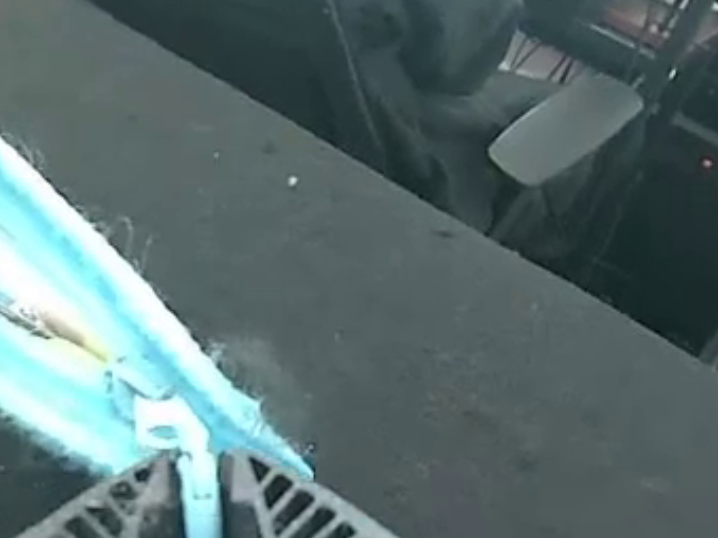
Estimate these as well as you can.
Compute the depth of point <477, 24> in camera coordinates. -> 29.9 inches.
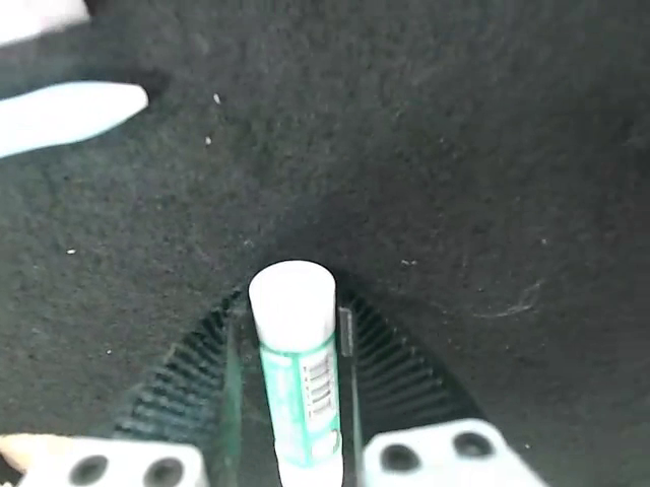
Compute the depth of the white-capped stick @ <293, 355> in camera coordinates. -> 4.8 inches.
